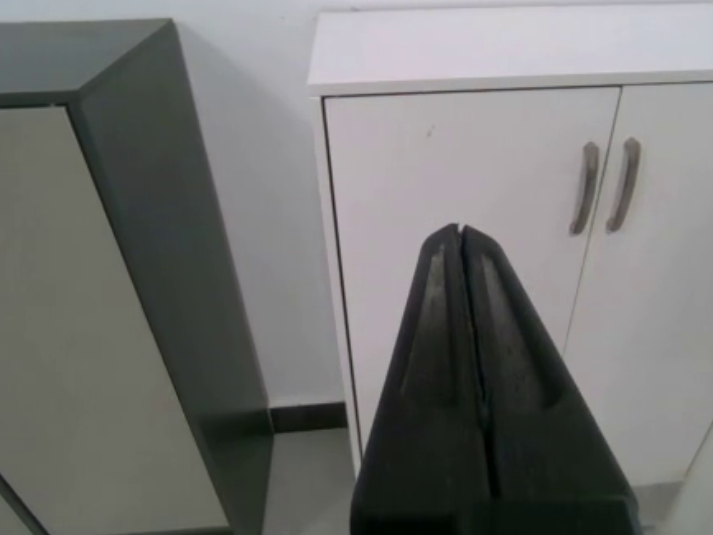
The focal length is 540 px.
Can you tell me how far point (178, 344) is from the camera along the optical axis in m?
0.600

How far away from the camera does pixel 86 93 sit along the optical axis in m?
0.429

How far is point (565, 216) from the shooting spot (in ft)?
1.585

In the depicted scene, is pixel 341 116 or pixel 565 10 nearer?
pixel 341 116

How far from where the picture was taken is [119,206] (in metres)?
0.475

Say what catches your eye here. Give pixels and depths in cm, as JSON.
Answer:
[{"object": "handles", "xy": [626, 186], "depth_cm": 45.6}]

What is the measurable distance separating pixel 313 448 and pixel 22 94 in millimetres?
762

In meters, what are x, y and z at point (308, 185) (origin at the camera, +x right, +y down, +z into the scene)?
(-0.063, -0.110, 0.751)

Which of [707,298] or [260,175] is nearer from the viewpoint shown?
[707,298]

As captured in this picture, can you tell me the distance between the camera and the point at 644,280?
530 mm

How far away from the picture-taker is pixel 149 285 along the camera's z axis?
0.530 m

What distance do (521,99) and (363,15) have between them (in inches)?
10.66

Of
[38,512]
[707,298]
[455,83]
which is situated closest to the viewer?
[455,83]

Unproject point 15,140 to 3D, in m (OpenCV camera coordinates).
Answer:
(-0.247, -0.093, 0.433)

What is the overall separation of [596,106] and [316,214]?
43.6 centimetres

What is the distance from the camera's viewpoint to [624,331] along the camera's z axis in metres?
0.575

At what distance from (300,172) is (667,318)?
1.572 feet

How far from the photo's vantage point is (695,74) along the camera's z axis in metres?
0.408
